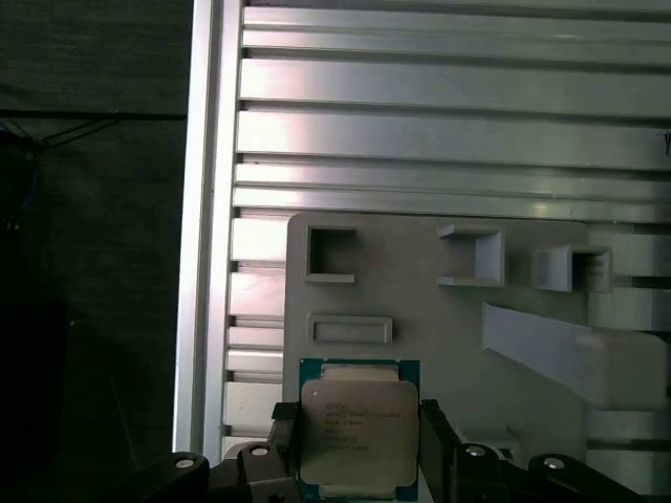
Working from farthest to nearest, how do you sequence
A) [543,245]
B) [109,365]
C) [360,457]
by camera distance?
1. [109,365]
2. [543,245]
3. [360,457]

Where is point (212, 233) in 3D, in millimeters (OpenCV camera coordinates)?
(-91, -17, 312)

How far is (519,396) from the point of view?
29.5 centimetres

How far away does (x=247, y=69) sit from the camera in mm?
309

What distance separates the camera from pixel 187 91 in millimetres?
1178

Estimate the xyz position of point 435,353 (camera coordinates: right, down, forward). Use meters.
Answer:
(0.073, 0.070, 0.296)

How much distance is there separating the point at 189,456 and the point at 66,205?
1295mm

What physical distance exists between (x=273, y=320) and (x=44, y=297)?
1142 millimetres

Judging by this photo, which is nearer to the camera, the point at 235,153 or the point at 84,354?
the point at 235,153

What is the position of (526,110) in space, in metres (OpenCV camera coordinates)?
(0.144, -0.108, 0.307)

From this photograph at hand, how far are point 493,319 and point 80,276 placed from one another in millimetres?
1196

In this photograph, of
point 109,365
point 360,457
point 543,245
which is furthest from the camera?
point 109,365

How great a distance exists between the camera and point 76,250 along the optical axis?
3.805 ft

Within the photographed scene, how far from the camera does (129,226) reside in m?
1.164

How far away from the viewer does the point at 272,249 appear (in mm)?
305

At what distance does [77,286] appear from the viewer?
1.153 m

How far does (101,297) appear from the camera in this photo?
1.151 m

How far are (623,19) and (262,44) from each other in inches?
10.68

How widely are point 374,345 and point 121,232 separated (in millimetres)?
1079

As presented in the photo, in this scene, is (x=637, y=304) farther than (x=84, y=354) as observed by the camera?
No

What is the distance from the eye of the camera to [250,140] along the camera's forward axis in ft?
1.009

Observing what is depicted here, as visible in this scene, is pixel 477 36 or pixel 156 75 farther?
pixel 156 75

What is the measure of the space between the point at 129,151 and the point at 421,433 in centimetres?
124.9
